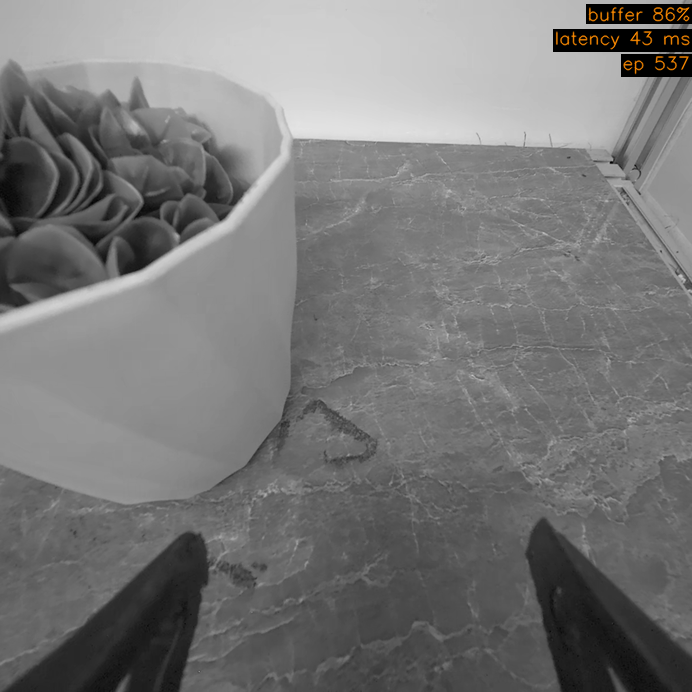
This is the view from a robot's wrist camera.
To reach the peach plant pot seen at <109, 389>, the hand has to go left.
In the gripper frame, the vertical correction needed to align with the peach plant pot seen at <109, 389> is 1.4 inches up.
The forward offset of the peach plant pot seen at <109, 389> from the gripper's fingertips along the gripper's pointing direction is 0.5 inches.
